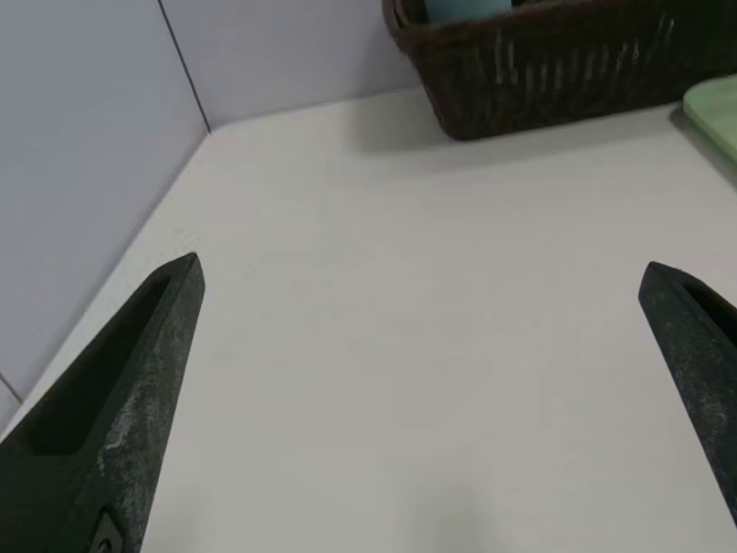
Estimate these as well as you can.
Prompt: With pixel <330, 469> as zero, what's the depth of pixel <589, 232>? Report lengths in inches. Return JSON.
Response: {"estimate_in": 3.9}

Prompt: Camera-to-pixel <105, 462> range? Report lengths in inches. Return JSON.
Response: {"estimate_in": 3.0}

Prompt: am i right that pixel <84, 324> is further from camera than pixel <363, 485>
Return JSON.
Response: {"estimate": true}

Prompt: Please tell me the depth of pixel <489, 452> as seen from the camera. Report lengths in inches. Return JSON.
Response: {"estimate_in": 9.2}

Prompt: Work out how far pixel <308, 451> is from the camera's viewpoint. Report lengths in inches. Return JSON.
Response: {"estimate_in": 10.0}

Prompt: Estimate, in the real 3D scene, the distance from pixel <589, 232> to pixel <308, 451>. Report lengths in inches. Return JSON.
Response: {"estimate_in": 8.1}

